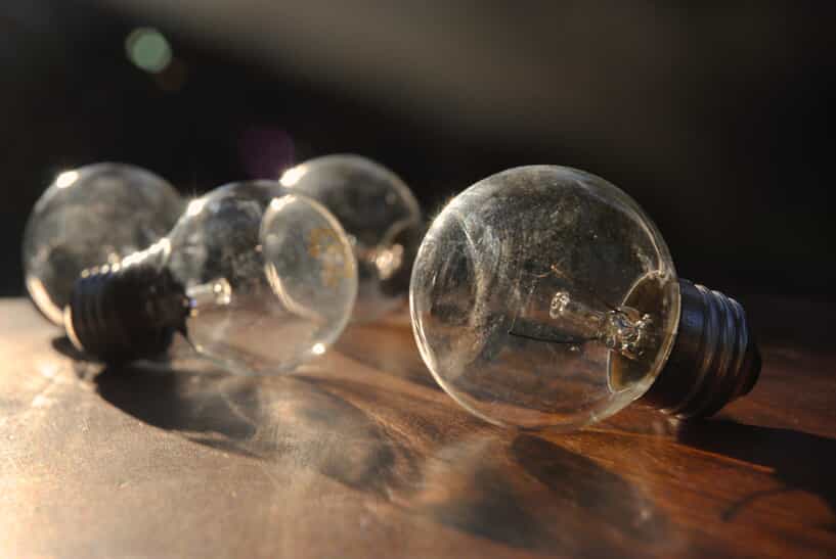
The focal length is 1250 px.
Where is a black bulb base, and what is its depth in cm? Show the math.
Position in the image: (706, 357)
Edges: (687, 418), (724, 295)
Apparent span = √((724 − 687)² + (418 − 295)²) = 128 px
True span ≈ 2.5 cm
Distance = focal length × true span ÷ apparent span = 1250 × 2.5 ÷ 128 = 24.4 cm
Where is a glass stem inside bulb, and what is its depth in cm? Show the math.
Position in the image: (605, 325)
Edges: (551, 306), (652, 341)
Apparent span = √((652 − 551)² + (341 − 306)²) = 107 px
True span ≈ 2.1 cm
Distance = focal length × true span ÷ apparent span = 1250 × 2.1 ÷ 107 = 24.5 cm
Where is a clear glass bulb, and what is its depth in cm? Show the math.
Position in the image: (226, 285)
Edges: (67, 320), (353, 257)
Apparent span = √((353 − 67)² + (320 − 257)²) = 293 px
True span ≈ 7.1 cm
Distance = focal length × true span ÷ apparent span = 1250 × 7.1 ÷ 293 = 30.3 cm
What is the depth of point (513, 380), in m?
0.239
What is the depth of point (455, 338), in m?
0.242
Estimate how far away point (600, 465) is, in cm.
24.1
